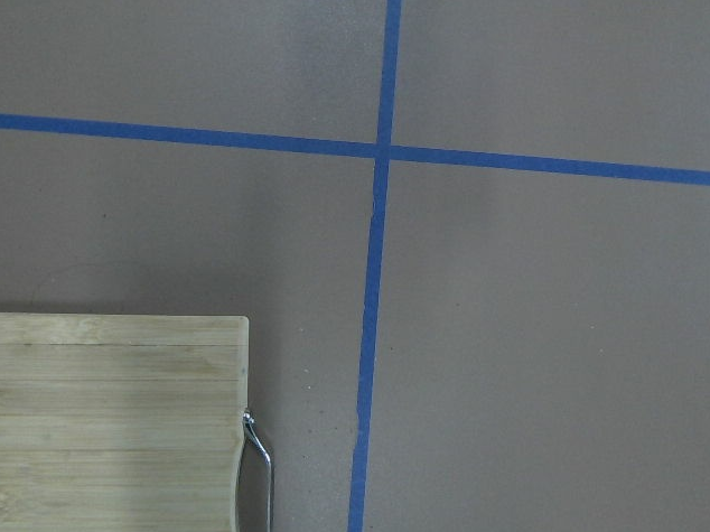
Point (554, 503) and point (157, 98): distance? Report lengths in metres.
approx. 0.406 metres
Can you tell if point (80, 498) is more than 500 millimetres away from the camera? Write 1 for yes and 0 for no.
0
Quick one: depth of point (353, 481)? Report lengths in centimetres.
approx. 36.4 centimetres
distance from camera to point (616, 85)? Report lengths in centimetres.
approx. 38.4 centimetres
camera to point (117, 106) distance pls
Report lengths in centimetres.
approx. 36.2 centimetres
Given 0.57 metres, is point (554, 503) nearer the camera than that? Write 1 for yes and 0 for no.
1
